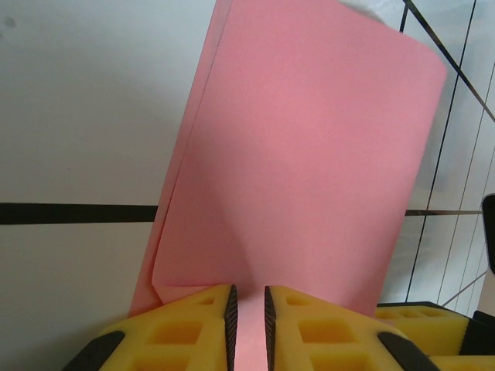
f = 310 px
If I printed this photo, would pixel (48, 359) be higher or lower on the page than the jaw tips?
Lower

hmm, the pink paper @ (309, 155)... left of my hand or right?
Right

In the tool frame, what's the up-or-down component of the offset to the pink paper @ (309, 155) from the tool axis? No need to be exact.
4 cm up

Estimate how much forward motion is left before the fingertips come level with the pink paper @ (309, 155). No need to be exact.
3 cm

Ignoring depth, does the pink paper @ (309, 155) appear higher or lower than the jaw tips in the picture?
Higher

